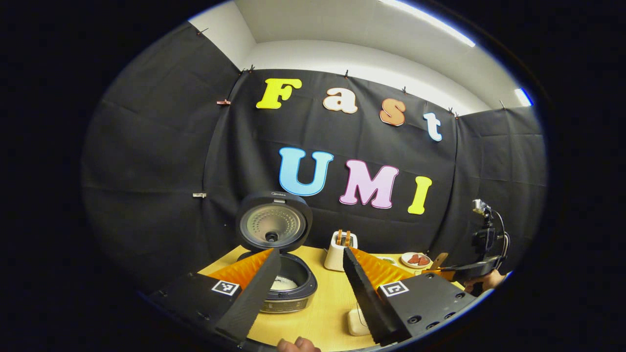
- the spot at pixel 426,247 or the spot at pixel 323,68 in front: spot at pixel 426,247
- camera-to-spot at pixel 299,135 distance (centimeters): 95.0
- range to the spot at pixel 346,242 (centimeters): 64.5
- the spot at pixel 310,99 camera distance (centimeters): 94.6
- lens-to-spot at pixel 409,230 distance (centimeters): 87.4
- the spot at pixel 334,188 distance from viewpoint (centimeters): 94.8
